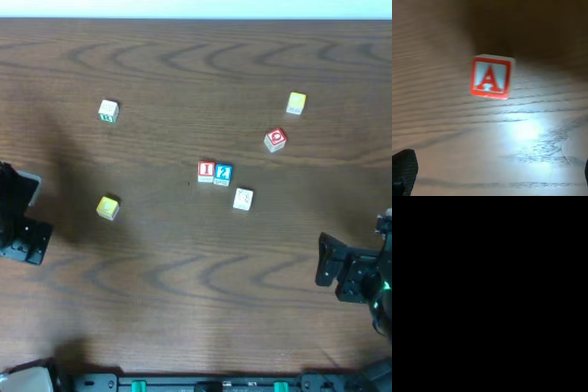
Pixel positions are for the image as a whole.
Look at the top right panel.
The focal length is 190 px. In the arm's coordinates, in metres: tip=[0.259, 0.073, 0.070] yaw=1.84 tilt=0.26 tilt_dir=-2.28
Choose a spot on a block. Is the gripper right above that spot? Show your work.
Block: pixel (491, 77)
Going straight down, the gripper lands at: (512, 109)
Gap right in the image ≈ -0.013 m
Gap up in the image ≈ 0.035 m
Image right, in the arm's axes = (cos(yaw), sin(yaw)) = (cos(1.84), sin(1.84)) = (-0.266, 0.964)
Image up, in the arm's axes = (-sin(yaw), cos(yaw)) = (-0.964, -0.266)
Move = gap right × image right + gap up × image up = -0.013 × (-0.266, 0.964) + 0.035 × (-0.964, -0.266) = (-0.030, -0.022) m
Goal = tip + move = (0.259, 0.073) + (-0.030, -0.022) = (0.229, 0.051) m
Distance to move = √((-0.030)² + (-0.022)²) = 0.037 m
Lined up (within 0.02 m)? 0.037 ≥ 0.02, so no
